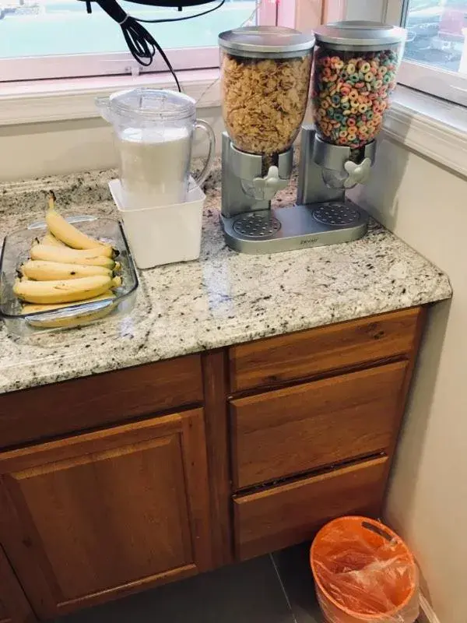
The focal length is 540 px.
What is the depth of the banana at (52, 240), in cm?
105.9
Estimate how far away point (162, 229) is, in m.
1.02
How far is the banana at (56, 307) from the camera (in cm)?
90.9
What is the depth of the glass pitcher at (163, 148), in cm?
97.5
